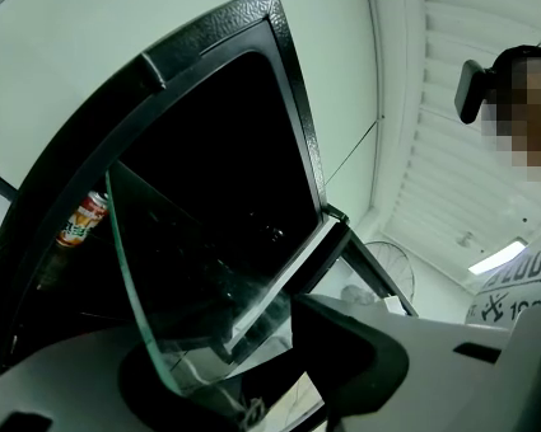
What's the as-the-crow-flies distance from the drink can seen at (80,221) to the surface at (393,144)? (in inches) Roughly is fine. Roughly 92 in.
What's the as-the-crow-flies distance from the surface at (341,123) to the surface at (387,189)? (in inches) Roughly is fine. Roughly 67 in.
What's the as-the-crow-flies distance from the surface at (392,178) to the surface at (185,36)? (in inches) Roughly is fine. Roughly 106 in.
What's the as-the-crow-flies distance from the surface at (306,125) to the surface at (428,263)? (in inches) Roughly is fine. Roughly 168 in.
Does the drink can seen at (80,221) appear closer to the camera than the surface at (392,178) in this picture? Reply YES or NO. YES
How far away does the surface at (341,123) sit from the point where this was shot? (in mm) I'd say 1195 mm.
